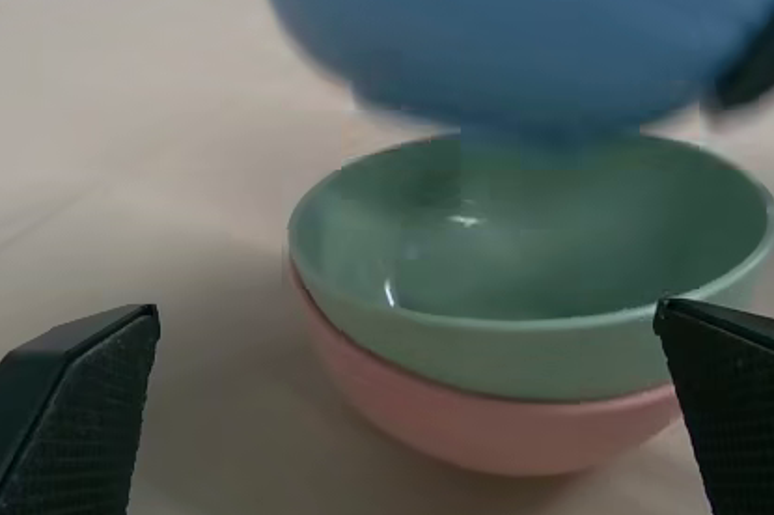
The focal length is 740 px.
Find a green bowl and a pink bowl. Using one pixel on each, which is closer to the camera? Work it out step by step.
Green bowl: pixel (497, 269), depth ≈ 26.3 cm
Pink bowl: pixel (487, 435), depth ≈ 17.4 cm
Depths: 17.4 < 26.3
Closer: pink bowl
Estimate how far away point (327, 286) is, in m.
0.179
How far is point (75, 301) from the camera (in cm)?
29.8
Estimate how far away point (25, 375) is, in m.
0.072
